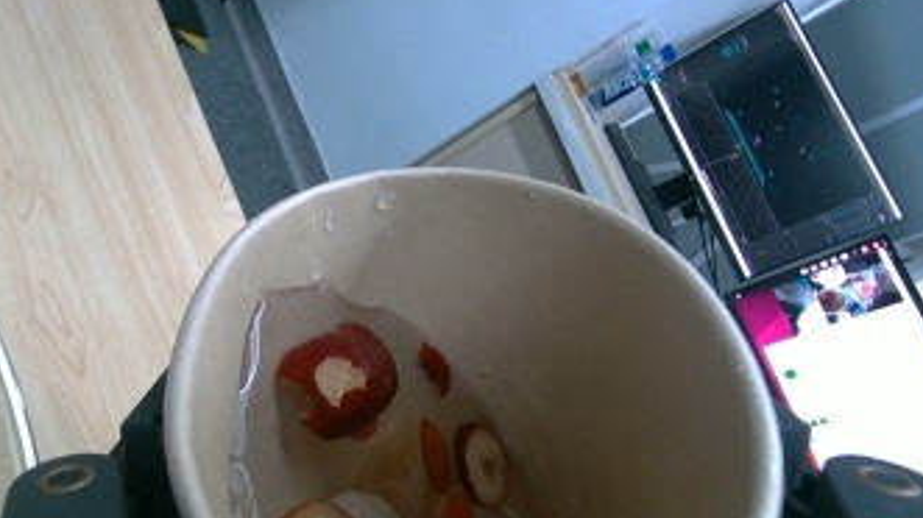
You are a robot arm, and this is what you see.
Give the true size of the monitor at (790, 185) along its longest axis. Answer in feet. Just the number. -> 1.9
